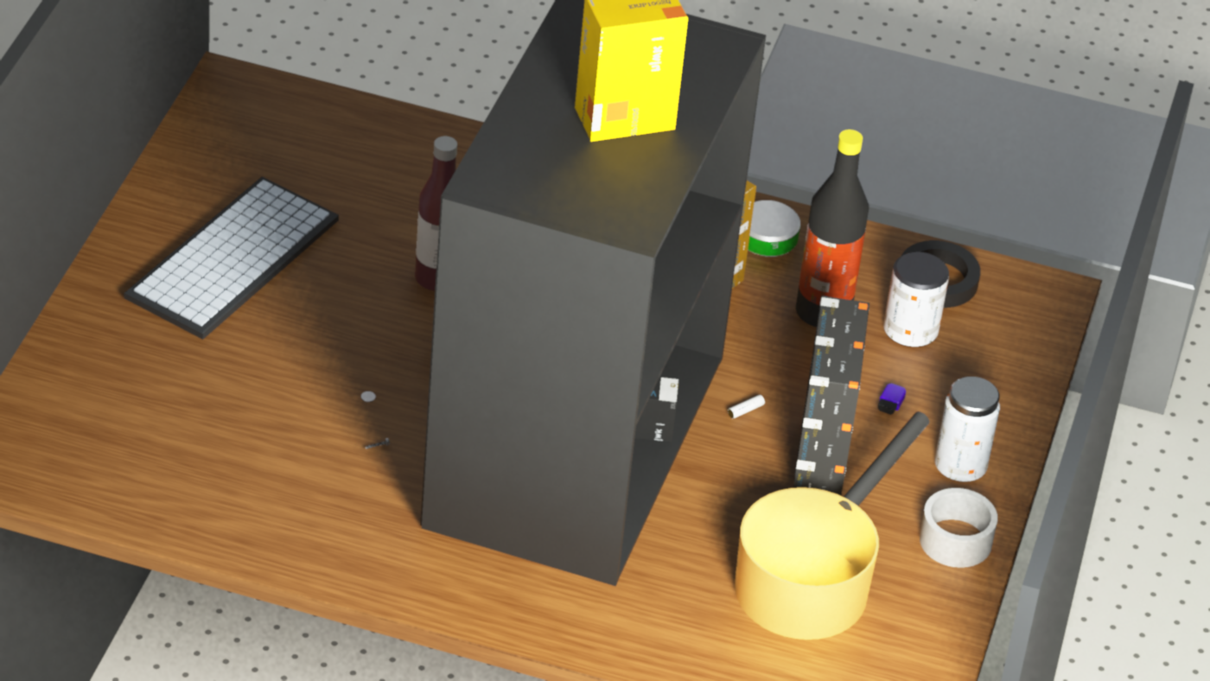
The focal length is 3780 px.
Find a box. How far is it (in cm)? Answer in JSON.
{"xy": [831, 394], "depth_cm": 466.8}
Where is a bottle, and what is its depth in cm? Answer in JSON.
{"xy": [834, 233], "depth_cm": 493.4}
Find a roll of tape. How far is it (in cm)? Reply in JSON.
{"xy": [952, 544], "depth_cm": 471.3}
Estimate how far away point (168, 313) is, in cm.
494.9
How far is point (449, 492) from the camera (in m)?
4.66
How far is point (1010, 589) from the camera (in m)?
5.91
